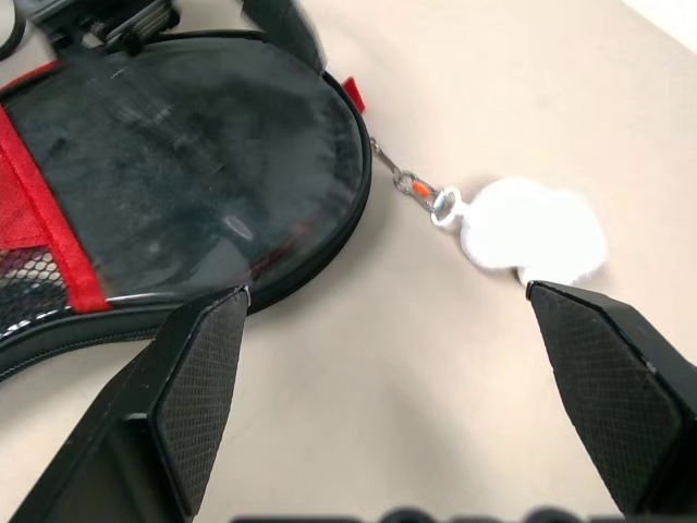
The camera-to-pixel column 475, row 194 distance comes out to 0.253 m.
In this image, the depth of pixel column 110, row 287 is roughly 0.174 m.
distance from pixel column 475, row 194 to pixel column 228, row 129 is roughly 0.144 m
